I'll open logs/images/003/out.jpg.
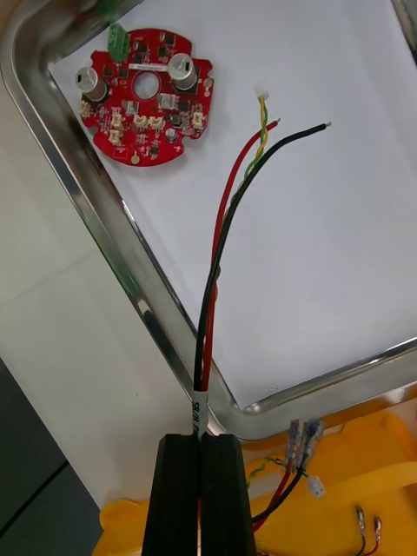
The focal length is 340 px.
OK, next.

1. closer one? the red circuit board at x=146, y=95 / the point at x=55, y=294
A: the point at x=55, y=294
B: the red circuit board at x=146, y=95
B
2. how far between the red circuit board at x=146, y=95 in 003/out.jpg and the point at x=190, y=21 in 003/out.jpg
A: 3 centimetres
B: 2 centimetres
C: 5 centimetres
C
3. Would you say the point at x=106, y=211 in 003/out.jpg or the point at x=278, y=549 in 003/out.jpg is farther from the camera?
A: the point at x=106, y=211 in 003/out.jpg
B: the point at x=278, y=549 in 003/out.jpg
B
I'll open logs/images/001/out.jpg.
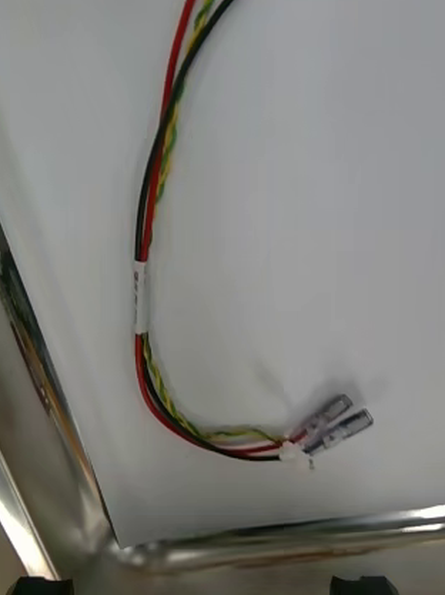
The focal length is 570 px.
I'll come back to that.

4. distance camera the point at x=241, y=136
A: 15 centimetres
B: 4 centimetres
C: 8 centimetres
A
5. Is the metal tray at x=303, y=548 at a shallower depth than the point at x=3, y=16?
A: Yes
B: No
B
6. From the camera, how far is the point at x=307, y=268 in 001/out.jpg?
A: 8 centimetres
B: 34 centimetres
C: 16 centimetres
C
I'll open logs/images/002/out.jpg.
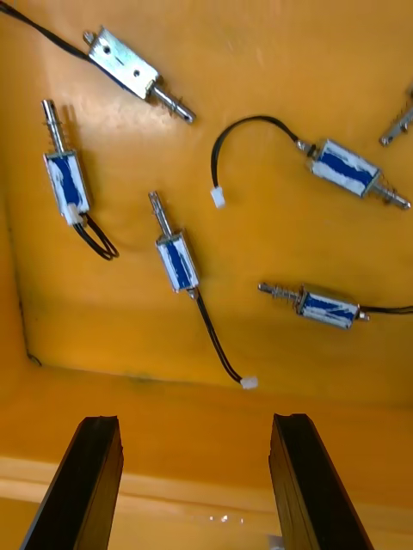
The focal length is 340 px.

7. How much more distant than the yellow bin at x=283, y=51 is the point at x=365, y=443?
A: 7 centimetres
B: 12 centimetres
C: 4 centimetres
C
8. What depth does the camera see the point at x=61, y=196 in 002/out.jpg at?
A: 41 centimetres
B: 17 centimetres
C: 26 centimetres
B
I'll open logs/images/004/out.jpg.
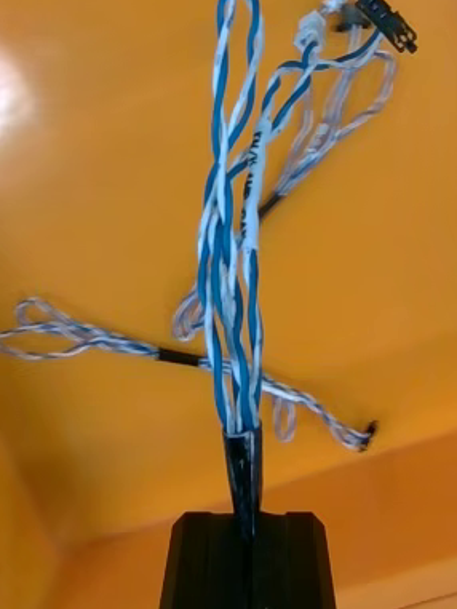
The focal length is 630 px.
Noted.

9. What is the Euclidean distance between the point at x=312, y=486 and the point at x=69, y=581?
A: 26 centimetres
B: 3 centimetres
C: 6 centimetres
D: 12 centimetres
D
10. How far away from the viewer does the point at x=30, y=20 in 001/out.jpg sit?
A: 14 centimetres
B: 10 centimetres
A
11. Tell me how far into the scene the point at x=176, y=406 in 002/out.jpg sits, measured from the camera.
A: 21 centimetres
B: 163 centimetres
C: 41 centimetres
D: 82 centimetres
A
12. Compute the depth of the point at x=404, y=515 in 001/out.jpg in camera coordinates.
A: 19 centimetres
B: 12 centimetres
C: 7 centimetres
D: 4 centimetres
A
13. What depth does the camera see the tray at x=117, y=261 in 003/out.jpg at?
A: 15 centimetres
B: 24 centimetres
B
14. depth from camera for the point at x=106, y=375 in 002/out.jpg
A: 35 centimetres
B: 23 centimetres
B
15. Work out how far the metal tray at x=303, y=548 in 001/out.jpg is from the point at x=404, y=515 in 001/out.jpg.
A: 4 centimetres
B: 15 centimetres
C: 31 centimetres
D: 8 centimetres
A
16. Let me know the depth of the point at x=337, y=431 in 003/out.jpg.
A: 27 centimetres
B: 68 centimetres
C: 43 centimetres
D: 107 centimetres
A
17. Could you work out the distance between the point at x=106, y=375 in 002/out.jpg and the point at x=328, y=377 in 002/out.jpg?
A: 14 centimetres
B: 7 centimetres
A
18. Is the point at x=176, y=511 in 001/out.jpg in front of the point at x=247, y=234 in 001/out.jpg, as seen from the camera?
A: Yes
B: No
B
